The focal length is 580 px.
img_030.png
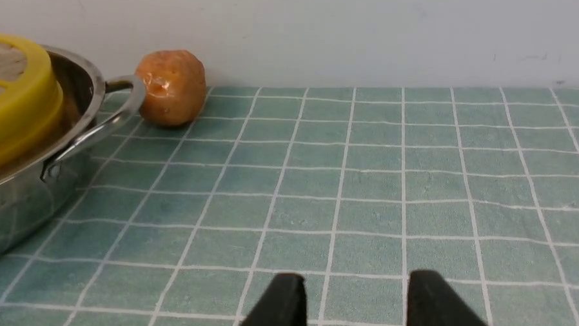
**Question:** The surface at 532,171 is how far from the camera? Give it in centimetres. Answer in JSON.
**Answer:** {"value_cm": 43.4}

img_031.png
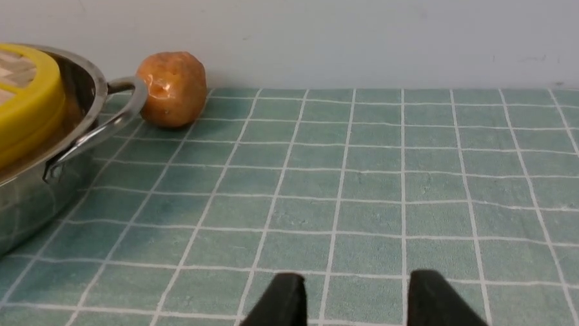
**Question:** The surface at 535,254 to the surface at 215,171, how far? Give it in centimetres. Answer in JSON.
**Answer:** {"value_cm": 24.8}

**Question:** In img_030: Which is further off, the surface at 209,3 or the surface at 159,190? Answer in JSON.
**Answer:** {"value": "surface at 209,3"}

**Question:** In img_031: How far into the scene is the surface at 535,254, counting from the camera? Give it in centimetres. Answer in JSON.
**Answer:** {"value_cm": 35.9}

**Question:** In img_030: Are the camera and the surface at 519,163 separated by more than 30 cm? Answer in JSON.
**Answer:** {"value": true}

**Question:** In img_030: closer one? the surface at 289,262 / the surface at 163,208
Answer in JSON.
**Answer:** {"value": "surface at 289,262"}

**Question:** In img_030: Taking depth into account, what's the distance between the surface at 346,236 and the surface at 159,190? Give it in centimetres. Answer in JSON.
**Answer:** {"value_cm": 15.4}

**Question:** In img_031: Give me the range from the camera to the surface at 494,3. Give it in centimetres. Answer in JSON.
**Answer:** {"value_cm": 51.7}

